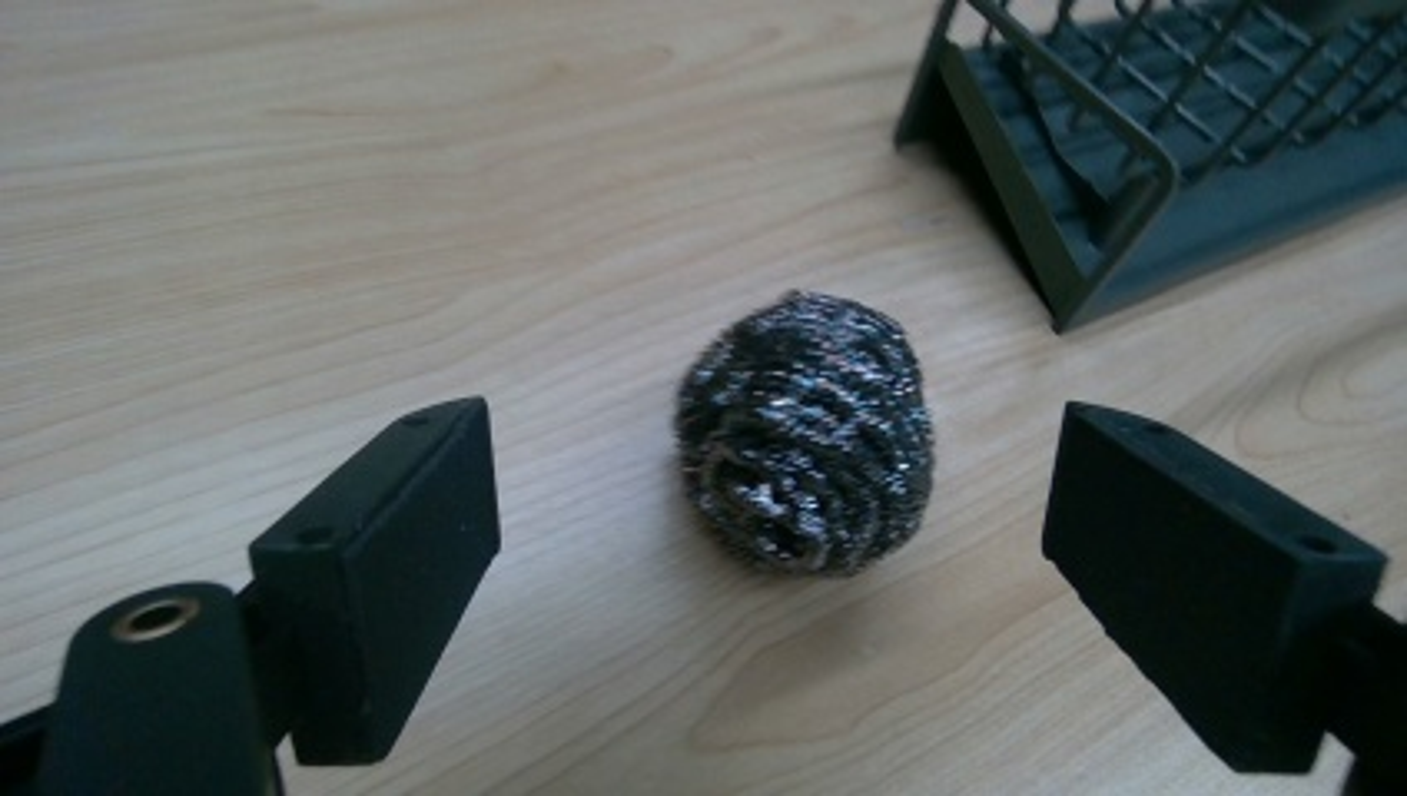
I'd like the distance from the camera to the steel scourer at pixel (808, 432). The steel scourer at pixel (808, 432) sits about 5.3 in away.
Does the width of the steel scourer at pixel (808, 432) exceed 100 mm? No.
